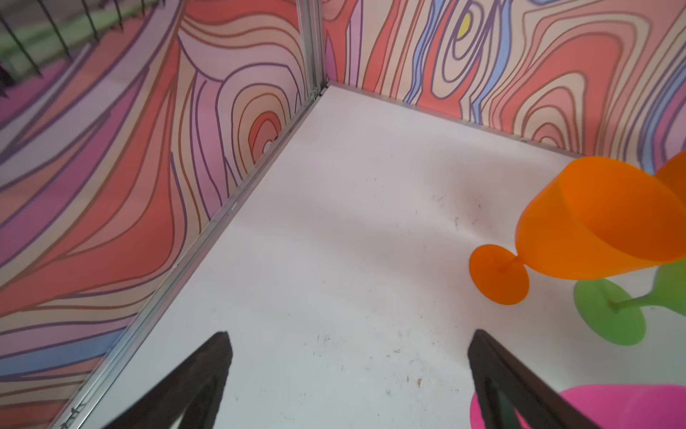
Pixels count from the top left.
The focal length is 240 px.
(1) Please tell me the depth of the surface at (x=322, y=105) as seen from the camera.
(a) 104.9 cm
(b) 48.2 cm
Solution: b
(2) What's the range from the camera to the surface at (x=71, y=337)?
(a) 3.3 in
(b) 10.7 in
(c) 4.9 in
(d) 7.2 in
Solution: b
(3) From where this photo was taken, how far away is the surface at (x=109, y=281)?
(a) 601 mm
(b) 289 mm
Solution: b
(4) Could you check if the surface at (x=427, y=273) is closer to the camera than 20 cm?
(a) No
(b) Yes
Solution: a
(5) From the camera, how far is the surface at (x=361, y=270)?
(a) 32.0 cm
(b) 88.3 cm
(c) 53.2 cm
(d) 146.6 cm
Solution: a
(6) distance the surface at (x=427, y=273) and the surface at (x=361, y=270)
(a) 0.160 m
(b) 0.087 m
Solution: b
